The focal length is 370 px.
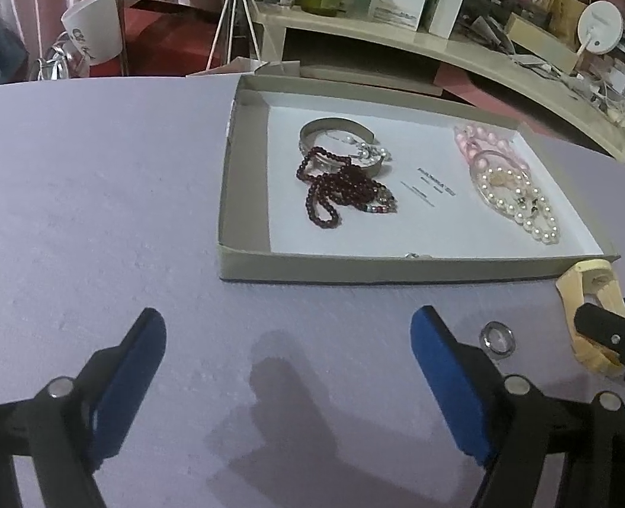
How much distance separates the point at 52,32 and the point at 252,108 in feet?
2.89

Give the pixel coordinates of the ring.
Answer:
[499, 339]

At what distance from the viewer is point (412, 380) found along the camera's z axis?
0.16 meters

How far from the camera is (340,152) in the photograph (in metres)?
0.26

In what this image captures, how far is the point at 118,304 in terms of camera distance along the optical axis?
0.517ft

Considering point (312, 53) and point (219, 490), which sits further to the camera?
point (312, 53)

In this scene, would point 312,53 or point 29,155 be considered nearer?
point 29,155

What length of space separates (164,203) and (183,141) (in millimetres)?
66

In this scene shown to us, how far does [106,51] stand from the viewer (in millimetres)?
436

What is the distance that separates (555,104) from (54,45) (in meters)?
1.02

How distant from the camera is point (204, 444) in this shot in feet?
0.42

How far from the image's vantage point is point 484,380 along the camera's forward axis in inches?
3.09

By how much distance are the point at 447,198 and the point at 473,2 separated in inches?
32.38

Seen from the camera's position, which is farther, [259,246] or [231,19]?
[231,19]

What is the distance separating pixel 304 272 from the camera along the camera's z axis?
0.17 metres

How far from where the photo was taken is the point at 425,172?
26.9cm

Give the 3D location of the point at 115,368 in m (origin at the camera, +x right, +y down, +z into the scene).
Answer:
(-0.046, 0.029, 0.075)

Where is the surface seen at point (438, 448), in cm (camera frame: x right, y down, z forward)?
(5.7, 8.9, 14.1)
